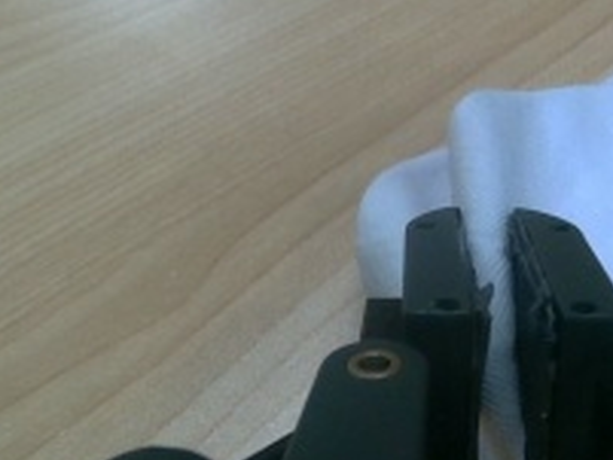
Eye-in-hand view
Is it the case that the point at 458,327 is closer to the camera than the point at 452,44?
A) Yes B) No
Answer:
A
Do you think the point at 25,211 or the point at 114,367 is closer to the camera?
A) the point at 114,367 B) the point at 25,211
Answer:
A
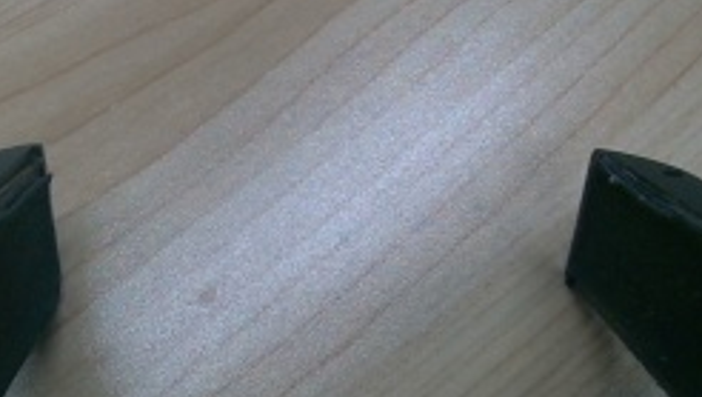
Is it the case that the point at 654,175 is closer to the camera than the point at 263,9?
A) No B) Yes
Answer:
B
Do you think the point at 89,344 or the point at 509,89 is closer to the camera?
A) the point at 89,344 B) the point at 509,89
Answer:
A
